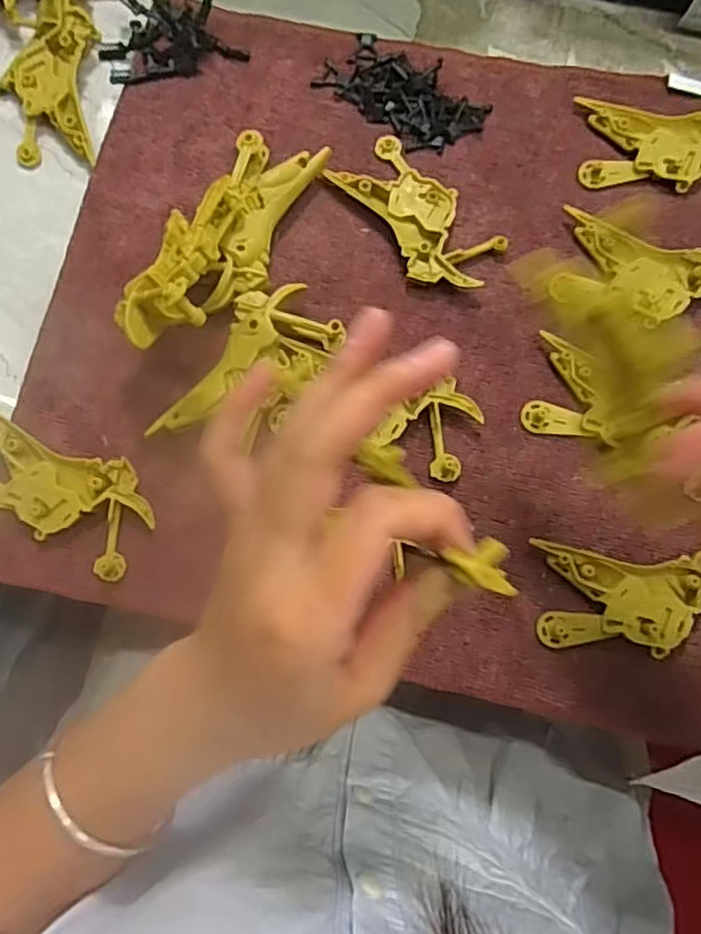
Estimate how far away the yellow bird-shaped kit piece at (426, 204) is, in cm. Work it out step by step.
Endpoints: (344, 171), (470, 290)
True size ≈ 9.1 cm
Size in pixels = √((470 - 344)² + (290 - 171)²) = 173 px
Focal length ≈ 660 px
Depth = focal length × true size / size in pixels = 660 × 9.1 / 173 = 34.7 cm
